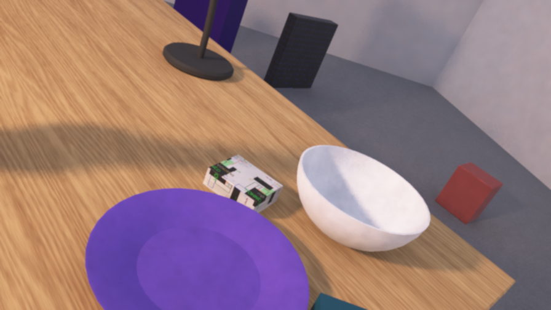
What is the depth value of the box at (243, 183) (centimeters)?
56.9
How far off is the spot at pixel (197, 170) from whoever took this picture (centimeters)?
60.7
What's the distance from my viewpoint to the bowl at (359, 199) (centimeters)?
67.2
Which is more close to camera, the spot at pixel (128, 152) or the plate at (192, 256)?
plate at (192, 256)
is the spot at pixel (506, 278) further away than 40 cm from cam
Yes or no?
yes
